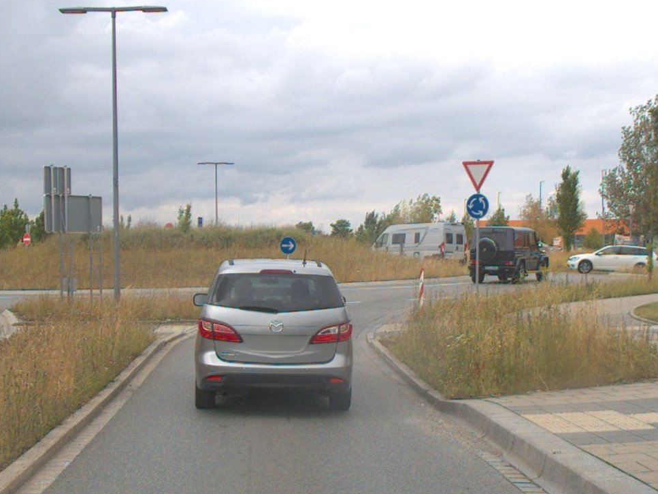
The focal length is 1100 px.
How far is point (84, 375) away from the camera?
12.5m

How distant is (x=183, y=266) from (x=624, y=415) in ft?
102

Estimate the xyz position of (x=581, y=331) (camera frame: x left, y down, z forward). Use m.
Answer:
(-3.07, 0.98, 13.52)

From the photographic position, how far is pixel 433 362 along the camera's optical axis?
14.9m

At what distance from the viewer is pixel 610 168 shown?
76365 millimetres

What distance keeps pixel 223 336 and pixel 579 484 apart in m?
4.69

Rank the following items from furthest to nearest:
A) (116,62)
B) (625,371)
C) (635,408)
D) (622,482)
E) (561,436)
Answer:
(116,62)
(625,371)
(635,408)
(561,436)
(622,482)

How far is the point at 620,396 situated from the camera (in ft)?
36.8

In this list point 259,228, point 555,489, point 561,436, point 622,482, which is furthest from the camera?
point 259,228

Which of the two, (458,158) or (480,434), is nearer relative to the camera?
(480,434)

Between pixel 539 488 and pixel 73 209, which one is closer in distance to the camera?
pixel 539 488

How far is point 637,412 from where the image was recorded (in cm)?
1016

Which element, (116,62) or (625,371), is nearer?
(625,371)

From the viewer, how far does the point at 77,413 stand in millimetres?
10711

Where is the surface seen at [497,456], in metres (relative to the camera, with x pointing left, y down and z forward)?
(-1.41, 1.66, 9.24)

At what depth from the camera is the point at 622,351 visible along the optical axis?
13.2m

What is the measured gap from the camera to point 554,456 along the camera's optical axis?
822cm

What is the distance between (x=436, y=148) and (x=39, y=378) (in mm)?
18003

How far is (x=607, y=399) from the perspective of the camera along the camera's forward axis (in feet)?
36.4

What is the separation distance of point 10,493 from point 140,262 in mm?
33930

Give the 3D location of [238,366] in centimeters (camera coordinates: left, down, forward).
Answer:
(94, 118, 1130)

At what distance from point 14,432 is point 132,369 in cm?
638

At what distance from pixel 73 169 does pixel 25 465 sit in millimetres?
19987
